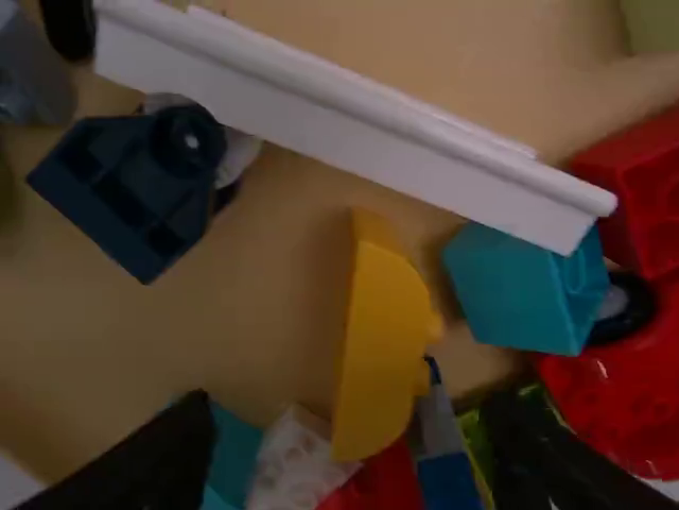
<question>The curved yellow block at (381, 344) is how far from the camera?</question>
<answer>Looks like 4.0 inches.</answer>
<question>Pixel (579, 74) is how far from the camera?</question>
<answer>Looks like 4.3 inches.</answer>
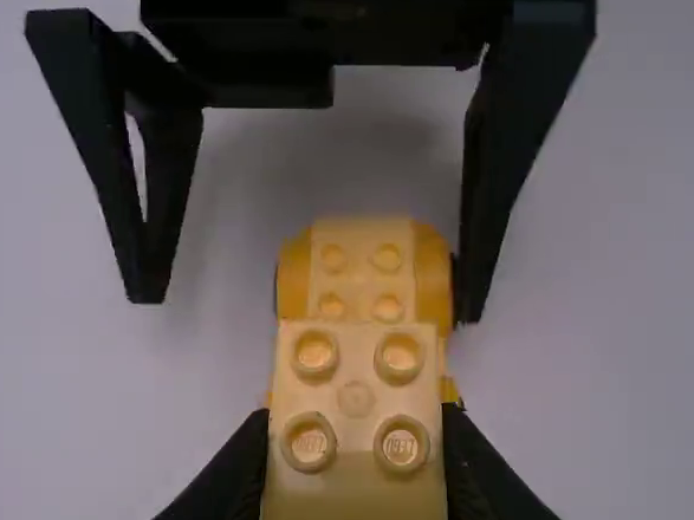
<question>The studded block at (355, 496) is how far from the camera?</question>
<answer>Looks like 3.1 inches.</answer>
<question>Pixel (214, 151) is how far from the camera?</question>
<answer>Looks like 8.3 inches.</answer>
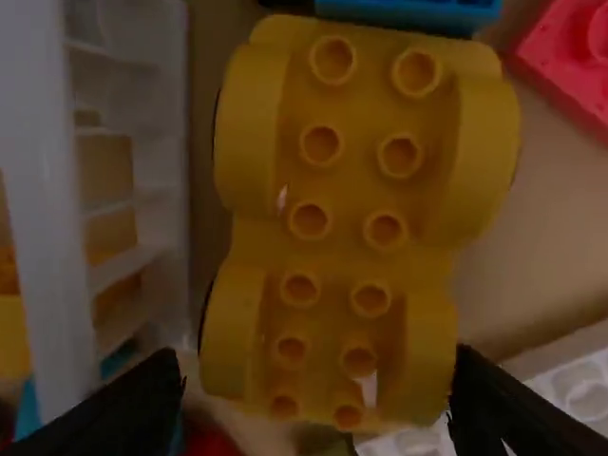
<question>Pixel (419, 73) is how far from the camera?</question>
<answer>Looks like 2.6 inches.</answer>
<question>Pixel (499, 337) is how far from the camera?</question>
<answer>Looks like 4.3 inches.</answer>
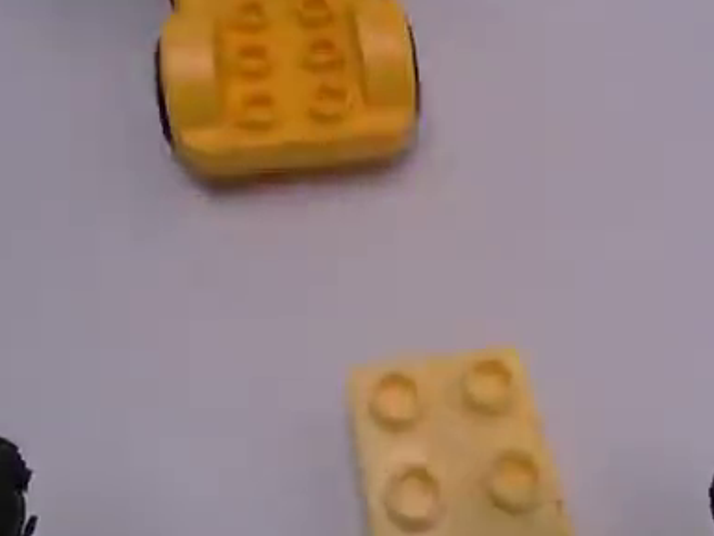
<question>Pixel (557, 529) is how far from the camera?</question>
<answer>Looks like 4.6 inches.</answer>
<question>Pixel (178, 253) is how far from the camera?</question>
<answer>Looks like 6.6 inches.</answer>
